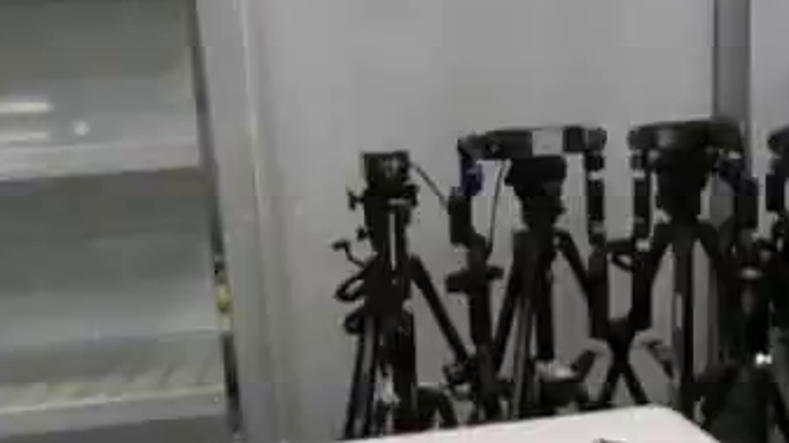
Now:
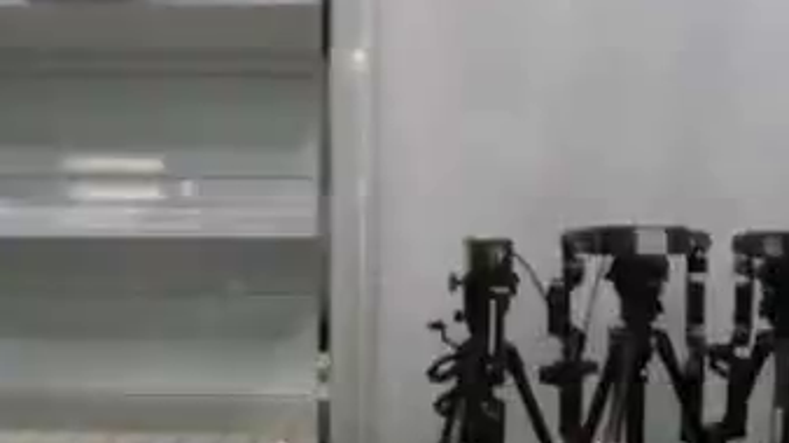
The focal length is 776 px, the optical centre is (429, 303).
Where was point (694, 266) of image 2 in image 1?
[591, 165]
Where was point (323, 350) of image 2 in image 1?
[220, 282]
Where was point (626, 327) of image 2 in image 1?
[529, 230]
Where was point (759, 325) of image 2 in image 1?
[657, 216]
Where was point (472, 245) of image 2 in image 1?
[368, 160]
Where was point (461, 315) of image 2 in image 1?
[363, 233]
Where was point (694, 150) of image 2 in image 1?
[585, 46]
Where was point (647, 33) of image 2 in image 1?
out of view
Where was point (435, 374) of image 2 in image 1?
[343, 295]
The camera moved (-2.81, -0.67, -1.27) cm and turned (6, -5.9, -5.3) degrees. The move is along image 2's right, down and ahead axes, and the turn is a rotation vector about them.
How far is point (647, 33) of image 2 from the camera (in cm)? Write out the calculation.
In image 1: out of view, so can't triangulate
Estimated depth ≈ 170.2 cm
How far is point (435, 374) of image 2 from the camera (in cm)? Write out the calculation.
In image 1: (343, 295)
Lens distortion: small
With the camera's turn undone = (343, 295) rotated by (-6, 5.9, 5.3) degrees = (420, 372)
Parallax in x = 420 - 435 = -15 px
Pixels from centre = 420 - 429 = -9 px
Depth = (focal length · move right - pixels from centre · move ahead) / parallax = (776 · (-2.81) - (-9) · (-1.27)) / (-15) = (-2180.56 - 11.43) / (-15) = -2191.99 / (-15) = 146.1 cm
